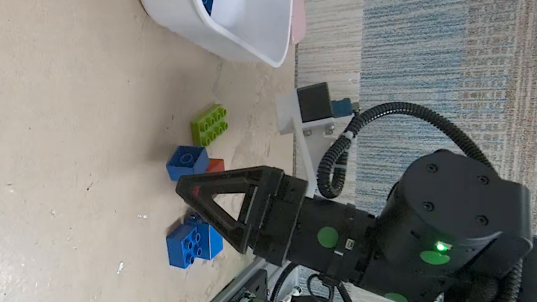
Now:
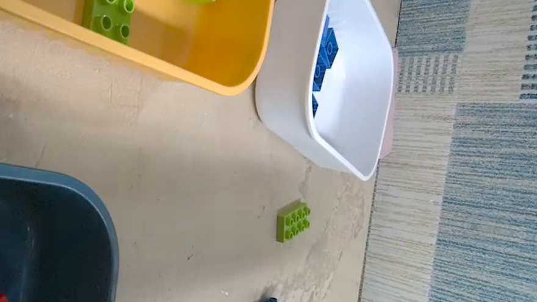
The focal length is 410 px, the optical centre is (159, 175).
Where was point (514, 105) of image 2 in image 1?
out of view
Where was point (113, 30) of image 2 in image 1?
out of view
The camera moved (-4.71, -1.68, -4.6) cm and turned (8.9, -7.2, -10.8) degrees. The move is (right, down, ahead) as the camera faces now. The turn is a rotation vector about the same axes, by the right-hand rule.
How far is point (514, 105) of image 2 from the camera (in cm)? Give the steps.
Match in image 1: out of view, so can't triangulate
Estimated depth ≈ 66.9 cm
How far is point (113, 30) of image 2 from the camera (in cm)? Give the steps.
Match in image 1: out of view, so can't triangulate
Estimated depth ≈ 26.0 cm
